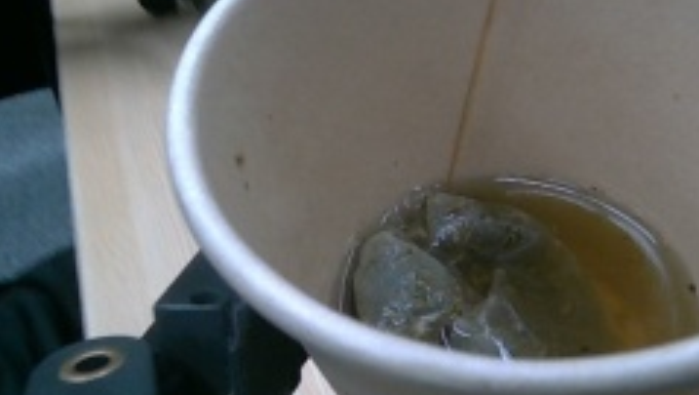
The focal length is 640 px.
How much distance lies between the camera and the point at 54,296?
1.089 feet

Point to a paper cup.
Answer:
(530, 194)

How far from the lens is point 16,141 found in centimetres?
172.5

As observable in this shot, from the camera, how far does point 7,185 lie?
1593mm

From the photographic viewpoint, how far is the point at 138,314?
0.728 feet

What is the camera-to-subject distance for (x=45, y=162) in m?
1.634

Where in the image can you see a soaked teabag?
(443, 282)

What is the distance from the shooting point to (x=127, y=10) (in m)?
0.421

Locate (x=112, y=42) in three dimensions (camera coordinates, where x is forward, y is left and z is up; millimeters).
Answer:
(388, 134, 90)

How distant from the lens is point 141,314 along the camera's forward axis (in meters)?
0.222

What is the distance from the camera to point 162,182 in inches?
10.84
